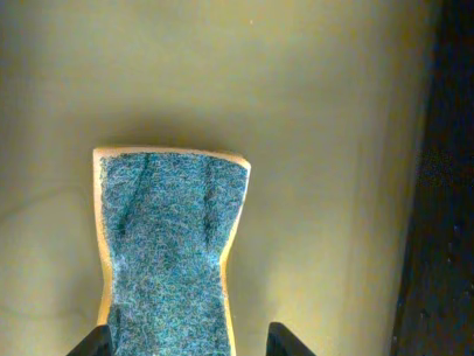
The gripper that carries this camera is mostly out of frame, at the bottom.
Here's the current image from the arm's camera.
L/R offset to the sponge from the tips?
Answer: Left: 0.6 cm
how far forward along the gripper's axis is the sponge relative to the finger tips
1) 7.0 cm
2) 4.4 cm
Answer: 2
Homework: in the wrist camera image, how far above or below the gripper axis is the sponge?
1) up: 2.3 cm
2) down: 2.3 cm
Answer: 1
